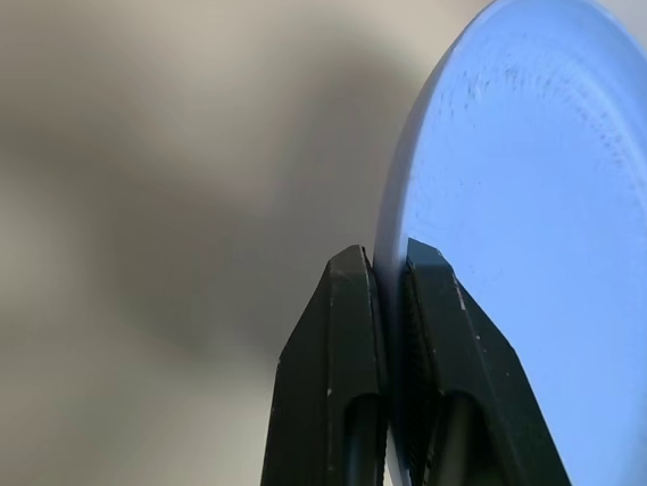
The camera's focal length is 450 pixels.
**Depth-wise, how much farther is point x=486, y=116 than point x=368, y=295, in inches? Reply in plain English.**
Approximately 2.4 in.

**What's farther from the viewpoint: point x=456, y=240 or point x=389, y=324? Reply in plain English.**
Point x=456, y=240 is the more distant one.

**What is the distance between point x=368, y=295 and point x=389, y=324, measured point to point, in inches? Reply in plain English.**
Roughly 0.3 in.

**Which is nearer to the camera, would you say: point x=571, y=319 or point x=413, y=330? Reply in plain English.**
Point x=413, y=330 is the nearer one.

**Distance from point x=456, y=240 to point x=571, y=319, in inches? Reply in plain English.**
Straight line: 2.6 in.

